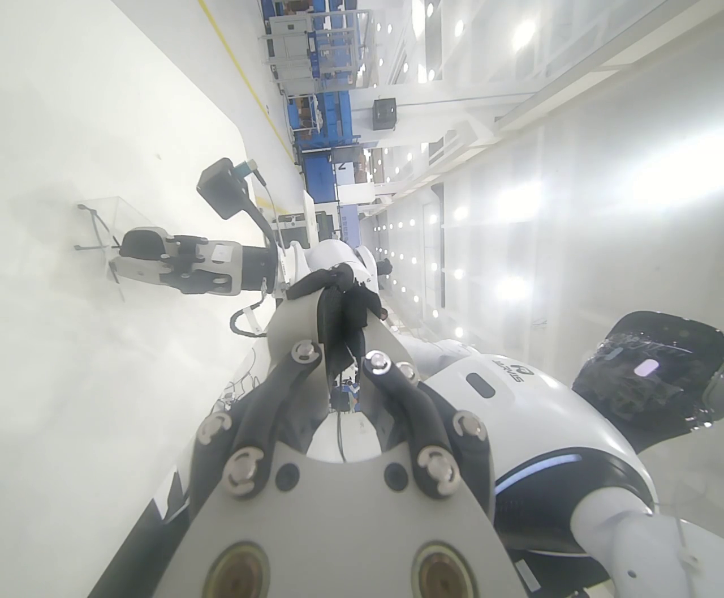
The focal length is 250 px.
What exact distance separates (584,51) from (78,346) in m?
5.216

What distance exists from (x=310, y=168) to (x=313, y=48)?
5.218ft

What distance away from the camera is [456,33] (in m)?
4.024

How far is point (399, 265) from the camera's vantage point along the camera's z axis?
6623 millimetres

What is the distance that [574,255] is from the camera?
356.2 cm

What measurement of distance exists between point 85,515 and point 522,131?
546.7 cm

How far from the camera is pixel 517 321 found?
14.559 ft

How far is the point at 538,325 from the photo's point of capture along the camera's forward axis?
13.524ft

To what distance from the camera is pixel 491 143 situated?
4.267m

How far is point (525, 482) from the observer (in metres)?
0.338

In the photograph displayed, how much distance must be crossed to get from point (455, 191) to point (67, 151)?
5.968 meters

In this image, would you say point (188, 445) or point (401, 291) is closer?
point (188, 445)

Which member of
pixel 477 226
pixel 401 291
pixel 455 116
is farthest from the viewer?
pixel 401 291

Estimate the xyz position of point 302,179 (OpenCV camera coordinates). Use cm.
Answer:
(-88.6, -227.6, 487.5)

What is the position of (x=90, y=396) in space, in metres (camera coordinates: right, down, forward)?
(-0.250, 0.096, 0.245)

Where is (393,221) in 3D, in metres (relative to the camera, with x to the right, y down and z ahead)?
(1.156, -1.937, 6.429)

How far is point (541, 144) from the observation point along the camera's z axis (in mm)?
3709

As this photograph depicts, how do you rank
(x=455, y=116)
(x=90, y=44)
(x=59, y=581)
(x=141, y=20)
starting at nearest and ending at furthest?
(x=59, y=581) < (x=90, y=44) < (x=141, y=20) < (x=455, y=116)

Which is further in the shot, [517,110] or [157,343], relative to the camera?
[517,110]

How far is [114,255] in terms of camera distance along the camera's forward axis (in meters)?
0.291

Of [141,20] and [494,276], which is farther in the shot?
[494,276]

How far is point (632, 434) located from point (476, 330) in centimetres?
538.1

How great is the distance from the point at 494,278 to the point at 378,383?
5.363 meters
